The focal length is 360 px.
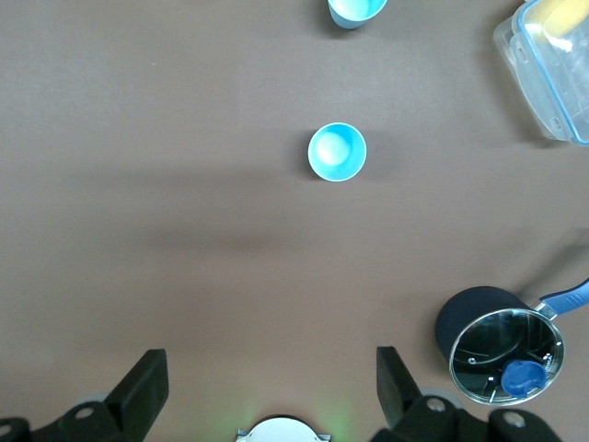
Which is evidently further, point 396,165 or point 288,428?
point 288,428

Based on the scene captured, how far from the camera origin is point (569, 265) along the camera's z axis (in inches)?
22.94

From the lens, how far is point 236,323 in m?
0.635

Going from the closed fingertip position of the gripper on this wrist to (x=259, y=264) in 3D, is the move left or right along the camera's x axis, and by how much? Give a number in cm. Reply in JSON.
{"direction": "left", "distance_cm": 5.3}

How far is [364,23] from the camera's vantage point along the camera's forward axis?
0.501 metres

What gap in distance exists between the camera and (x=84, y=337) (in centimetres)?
65.5

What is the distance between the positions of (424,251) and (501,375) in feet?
0.716

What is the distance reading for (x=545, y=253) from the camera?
1.900ft

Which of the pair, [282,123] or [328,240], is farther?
[328,240]

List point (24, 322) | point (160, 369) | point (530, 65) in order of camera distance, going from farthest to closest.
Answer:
point (24, 322) → point (530, 65) → point (160, 369)

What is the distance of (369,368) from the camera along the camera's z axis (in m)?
0.651

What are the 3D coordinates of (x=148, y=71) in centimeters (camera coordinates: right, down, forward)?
(-22.1, -22.6, 52.8)

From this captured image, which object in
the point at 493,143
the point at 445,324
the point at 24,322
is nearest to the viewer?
the point at 493,143

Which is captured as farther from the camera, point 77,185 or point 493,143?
point 77,185

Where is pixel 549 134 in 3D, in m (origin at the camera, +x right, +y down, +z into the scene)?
(0.379, -0.131, 0.528)

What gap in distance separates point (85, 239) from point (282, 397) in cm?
45.8

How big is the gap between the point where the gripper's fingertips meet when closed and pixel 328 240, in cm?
43.1

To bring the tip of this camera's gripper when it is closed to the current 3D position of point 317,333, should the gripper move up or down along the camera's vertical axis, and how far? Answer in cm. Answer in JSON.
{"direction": "down", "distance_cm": 13.9}

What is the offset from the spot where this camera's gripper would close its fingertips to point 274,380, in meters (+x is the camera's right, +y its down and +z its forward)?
(-0.031, 0.237, 0.502)

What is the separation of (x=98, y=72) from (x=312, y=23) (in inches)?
12.90

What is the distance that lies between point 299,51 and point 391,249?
33.8cm

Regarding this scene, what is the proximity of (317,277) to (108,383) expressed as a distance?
46.1 cm

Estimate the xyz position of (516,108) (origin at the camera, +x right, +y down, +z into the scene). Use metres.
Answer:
(0.325, -0.169, 0.522)

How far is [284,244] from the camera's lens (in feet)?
1.945

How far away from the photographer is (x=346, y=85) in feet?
1.720

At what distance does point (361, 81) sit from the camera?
0.522 meters

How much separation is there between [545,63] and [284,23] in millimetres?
348
